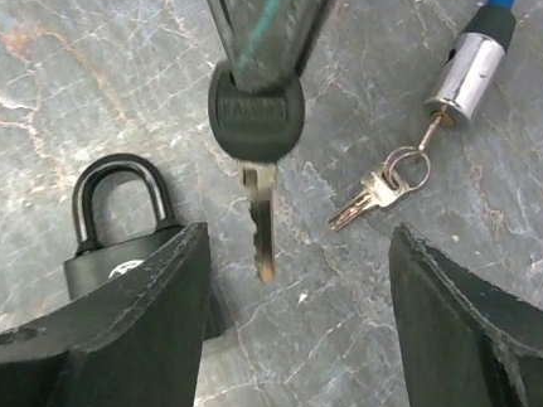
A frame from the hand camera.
How far is the spot at (x=374, y=100) from where the picture was taken?
1: 0.492 m 2: 0.257 m 3: 0.135 m
=> 2
What distance is the spot at (x=354, y=137) from the camera at?
1: 0.255 m 2: 0.144 m
=> 1
How much distance separates the camera from the spot at (x=471, y=364)?
1: 0.368 m 2: 0.128 m 3: 0.076 m 4: 0.217 m
=> 3
Depth estimate for the spot at (x=185, y=69), please.
1: 0.260 m 2: 0.147 m
=> 1
I need the actual distance from the spot at (x=374, y=100) to the spot at (x=221, y=207), not the on-screen one.
1: 0.130 m 2: 0.276 m 3: 0.089 m 4: 0.189 m
=> 3
